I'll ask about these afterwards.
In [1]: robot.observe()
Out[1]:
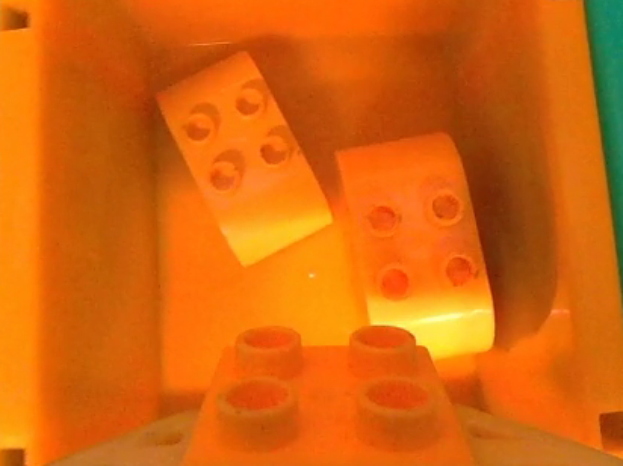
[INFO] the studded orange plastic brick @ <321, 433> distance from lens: 7 cm
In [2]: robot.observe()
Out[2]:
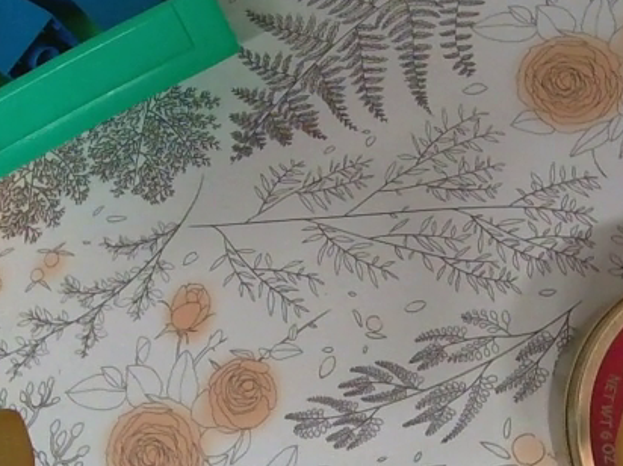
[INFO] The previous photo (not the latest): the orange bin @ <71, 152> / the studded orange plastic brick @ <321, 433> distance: 9 cm
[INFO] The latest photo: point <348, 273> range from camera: 23 cm
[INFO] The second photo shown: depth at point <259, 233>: 24 cm
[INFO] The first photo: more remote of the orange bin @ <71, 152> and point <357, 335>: the orange bin @ <71, 152>
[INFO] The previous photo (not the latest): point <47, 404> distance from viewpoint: 11 cm
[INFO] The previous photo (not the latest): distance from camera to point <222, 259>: 19 cm
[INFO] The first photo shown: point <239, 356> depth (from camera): 9 cm
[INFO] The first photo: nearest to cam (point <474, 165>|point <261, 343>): point <261, 343>
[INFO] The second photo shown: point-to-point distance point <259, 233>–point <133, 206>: 6 cm
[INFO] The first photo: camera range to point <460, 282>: 15 cm
